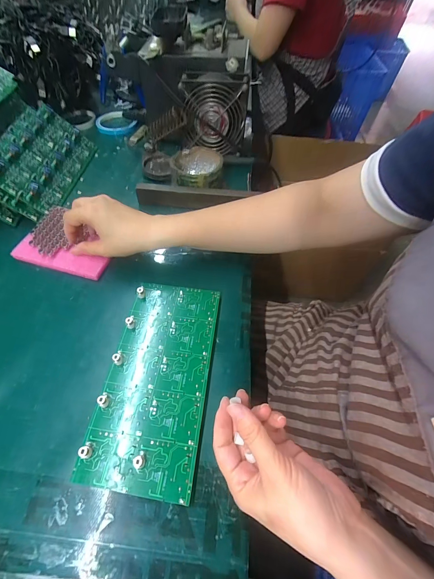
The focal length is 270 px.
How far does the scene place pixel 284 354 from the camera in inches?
16.37

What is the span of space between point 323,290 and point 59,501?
3.897 feet

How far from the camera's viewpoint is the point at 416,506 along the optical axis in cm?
16.5

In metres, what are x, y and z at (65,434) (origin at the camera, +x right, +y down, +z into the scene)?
(-0.151, 0.144, 0.240)

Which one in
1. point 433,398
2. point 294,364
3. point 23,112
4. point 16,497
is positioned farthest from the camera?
point 23,112

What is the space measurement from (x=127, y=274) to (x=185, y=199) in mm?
165

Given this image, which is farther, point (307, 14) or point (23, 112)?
point (307, 14)

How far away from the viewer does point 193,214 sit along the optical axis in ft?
1.134

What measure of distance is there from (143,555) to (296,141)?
3.795 ft

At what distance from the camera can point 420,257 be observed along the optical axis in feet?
0.714

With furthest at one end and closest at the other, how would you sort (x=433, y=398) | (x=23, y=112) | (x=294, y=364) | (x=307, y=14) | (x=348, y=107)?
(x=348, y=107), (x=307, y=14), (x=23, y=112), (x=294, y=364), (x=433, y=398)

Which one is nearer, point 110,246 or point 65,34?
point 110,246

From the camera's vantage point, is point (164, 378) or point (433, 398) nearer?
point (433, 398)

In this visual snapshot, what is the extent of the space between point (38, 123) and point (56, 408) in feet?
1.573

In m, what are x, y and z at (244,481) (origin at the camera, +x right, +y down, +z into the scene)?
(0.020, 0.154, 0.200)

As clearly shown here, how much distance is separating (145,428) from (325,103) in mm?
1198

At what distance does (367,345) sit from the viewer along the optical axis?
0.285 metres

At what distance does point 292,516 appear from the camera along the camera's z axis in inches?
6.65

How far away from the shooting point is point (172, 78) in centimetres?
46.2

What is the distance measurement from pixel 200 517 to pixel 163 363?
0.464 ft

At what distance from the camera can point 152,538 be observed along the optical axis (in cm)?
19.9

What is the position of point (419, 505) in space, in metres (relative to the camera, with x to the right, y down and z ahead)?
(0.124, 0.135, 0.163)

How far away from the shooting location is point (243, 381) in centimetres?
28.9
